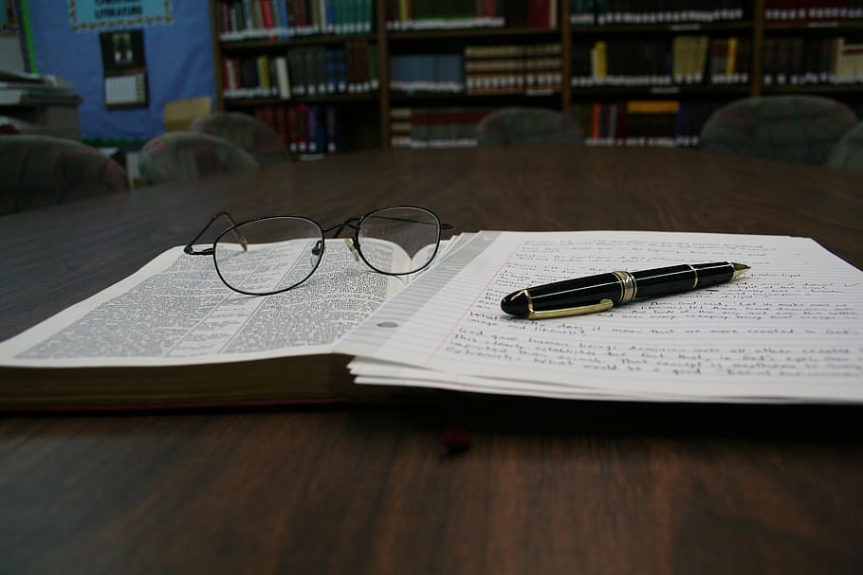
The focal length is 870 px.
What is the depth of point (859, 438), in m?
0.296
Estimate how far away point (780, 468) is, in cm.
28.5
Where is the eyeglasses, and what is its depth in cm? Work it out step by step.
Pixel: (304, 247)
Opposite edges: (187, 253), (450, 228)
Apparent span = √((450 − 187)² + (253 − 228)²) = 264 px
Actual span ≈ 14.1 cm
Distance = focal length × actual span / apparent span = 870 × 14.1 / 264 = 46.5 cm
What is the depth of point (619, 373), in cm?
31.1
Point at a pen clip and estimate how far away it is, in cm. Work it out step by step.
Pixel: (572, 311)
Opposite edges: (527, 316), (614, 305)
Apparent span = √((614 − 527)² + (316 − 305)²) = 88 px
Actual span ≈ 3.6 cm
Distance = focal length × actual span / apparent span = 870 × 3.6 / 88 = 35.6 cm
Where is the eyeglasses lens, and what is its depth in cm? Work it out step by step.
Pixel: (268, 254)
Opposite edges: (215, 265), (322, 242)
Apparent span = √((322 − 215)² + (265 − 242)²) = 109 px
Actual span ≈ 5.8 cm
Distance = focal length × actual span / apparent span = 870 × 5.8 / 109 = 46.3 cm
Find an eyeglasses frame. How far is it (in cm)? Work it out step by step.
Pixel: (321, 241)
Opposite edges: (183, 248), (452, 227)
Apparent span = √((452 − 183)² + (248 − 227)²) = 270 px
Actual span ≈ 14.4 cm
Distance = focal length × actual span / apparent span = 870 × 14.4 / 270 = 46.4 cm
